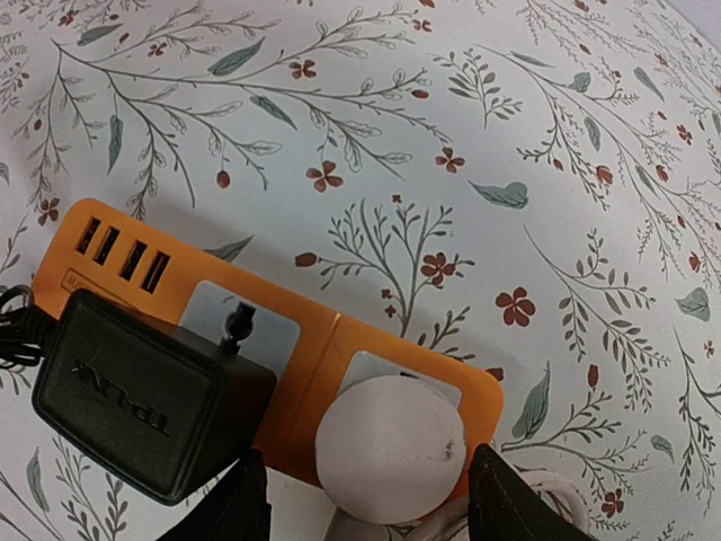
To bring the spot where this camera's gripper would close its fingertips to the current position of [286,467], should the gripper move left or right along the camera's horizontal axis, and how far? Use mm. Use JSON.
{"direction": "left", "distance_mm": 22}

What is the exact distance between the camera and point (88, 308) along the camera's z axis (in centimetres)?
5.4

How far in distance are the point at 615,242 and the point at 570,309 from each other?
4.7 cm

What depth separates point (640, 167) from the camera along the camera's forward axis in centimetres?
17.4

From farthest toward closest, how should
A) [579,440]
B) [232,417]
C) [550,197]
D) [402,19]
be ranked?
[402,19], [550,197], [579,440], [232,417]

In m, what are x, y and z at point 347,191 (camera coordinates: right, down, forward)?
(-0.006, -0.031, 0.152)

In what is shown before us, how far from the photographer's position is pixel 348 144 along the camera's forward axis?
0.158 m

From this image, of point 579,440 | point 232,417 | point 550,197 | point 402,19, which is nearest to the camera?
point 232,417

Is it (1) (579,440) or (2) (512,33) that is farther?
(2) (512,33)

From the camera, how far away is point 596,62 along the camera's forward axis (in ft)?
0.642

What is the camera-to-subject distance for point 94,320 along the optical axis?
0.177ft

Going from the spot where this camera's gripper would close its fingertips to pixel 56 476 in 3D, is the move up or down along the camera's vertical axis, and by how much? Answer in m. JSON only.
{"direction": "down", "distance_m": 0.033}

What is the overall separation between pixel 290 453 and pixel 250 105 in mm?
144

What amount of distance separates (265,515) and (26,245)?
0.520 ft

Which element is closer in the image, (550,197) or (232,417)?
(232,417)

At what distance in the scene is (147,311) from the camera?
0.334ft

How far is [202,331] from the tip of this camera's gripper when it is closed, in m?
0.059

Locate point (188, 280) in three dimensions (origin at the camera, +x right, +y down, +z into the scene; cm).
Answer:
(-5.1, 0.3, 10.6)

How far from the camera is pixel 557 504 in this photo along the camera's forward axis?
4.84 inches

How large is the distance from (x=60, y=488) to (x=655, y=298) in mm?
284

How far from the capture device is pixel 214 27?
0.570 feet

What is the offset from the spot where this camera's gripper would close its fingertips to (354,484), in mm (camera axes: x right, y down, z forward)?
(-3, -4, -16)

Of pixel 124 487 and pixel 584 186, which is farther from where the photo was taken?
pixel 584 186

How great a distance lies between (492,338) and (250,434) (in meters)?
0.095

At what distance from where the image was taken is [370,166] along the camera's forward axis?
15.6cm

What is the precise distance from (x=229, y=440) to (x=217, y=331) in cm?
3.9

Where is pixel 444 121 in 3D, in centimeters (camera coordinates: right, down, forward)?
(3.8, -6.8, 16.6)
